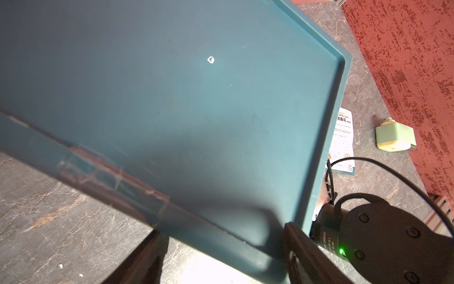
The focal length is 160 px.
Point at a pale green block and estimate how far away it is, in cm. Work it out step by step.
Location: (395, 136)
Edges: (394, 120), (396, 151)
Span in pixels = sqrt((396 - 394)^2 + (151 - 120)^2) = 31 px
True span ≈ 8.3 cm
Depth = focal length * true span / span in pixels = 160 * 8.3 / 31 = 42.8 cm
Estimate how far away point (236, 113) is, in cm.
11.0
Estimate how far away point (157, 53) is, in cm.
10.0
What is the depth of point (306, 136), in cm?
12.5
